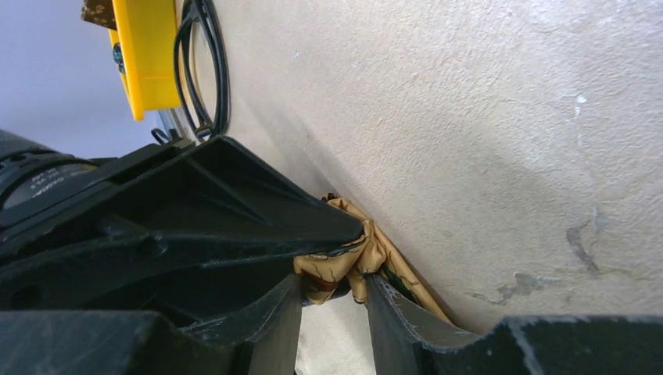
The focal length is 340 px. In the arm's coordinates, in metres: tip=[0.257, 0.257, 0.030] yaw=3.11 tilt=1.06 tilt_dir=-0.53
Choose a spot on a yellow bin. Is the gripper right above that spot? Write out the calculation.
Yellow bin: pixel (145, 21)
Spot straight below the gripper: (374, 261)
Offset right in the image ~ -0.370 m
Offset up in the image ~ 0.149 m
Image right, in the arm's axes = (cos(yaw), sin(yaw)) = (cos(3.11), sin(3.11)) = (-1.000, 0.032)
Image up, in the arm's axes = (-sin(yaw), cos(yaw)) = (-0.032, -1.000)
Move = offset right * image right + offset up * image up = -0.370 * (-1.000, 0.032) + 0.149 * (-0.032, -1.000) = (0.365, -0.161) m
New position = tip + move = (0.257, 0.257) + (0.365, -0.161) = (0.622, 0.096) m
Length of the move = sqrt(0.365**2 + (-0.161)**2) = 0.399 m
Lined up (within 0.02 m)? 0.399 >= 0.02, so no
